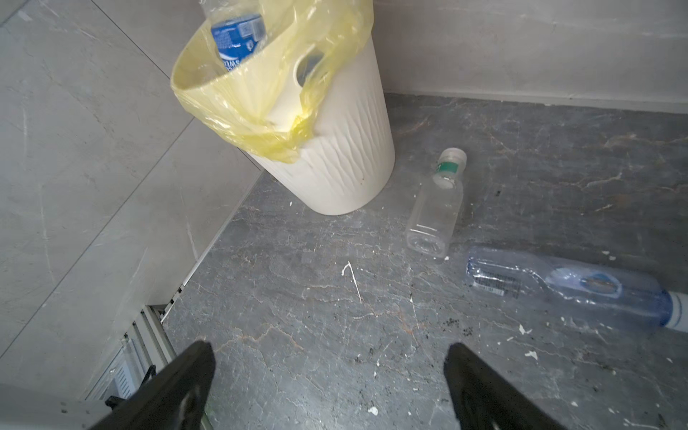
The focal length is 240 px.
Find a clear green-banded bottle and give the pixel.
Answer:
(434, 208)

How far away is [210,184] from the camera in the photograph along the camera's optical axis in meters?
0.632

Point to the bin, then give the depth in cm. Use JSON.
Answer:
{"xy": [346, 156], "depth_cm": 34.5}

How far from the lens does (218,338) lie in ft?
1.535

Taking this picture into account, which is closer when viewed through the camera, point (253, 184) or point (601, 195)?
point (601, 195)

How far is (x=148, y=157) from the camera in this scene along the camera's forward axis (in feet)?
1.696

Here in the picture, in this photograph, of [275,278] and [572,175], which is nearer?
[572,175]

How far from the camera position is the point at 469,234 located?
354 millimetres

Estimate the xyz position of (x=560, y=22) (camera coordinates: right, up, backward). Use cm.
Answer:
(32.0, 24.8, -33.2)

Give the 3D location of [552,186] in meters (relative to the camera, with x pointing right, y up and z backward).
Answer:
(0.311, 0.037, -0.334)

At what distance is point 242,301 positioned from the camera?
48.2 cm

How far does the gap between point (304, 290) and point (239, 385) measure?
180 mm

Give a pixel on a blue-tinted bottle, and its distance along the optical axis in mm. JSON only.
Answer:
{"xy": [565, 287], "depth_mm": 283}

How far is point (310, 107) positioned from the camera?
0.837 feet

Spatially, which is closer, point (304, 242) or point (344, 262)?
point (344, 262)

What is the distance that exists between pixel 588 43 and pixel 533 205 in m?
0.222

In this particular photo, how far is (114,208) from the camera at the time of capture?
0.503 metres

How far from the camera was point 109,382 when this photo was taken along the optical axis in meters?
0.538

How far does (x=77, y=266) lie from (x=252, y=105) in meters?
0.535

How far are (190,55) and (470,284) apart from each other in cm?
49.9
